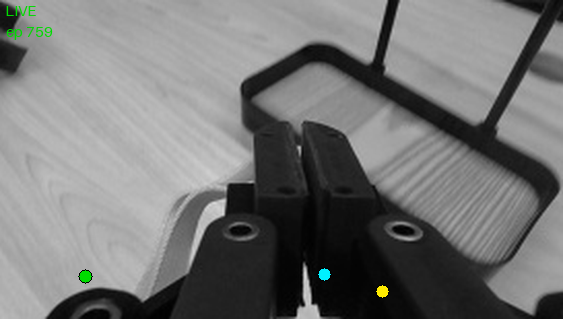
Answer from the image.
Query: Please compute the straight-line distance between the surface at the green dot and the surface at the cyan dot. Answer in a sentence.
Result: A string stretched from the surface at the green dot to the surface at the cyan dot would measure 20.4 cm.
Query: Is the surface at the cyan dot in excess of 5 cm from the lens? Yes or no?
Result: yes
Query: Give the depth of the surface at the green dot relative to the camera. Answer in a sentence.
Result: Relative to the camera, the surface at the green dot sits at a depth of 24.4 cm.
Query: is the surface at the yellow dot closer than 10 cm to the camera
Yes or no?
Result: yes
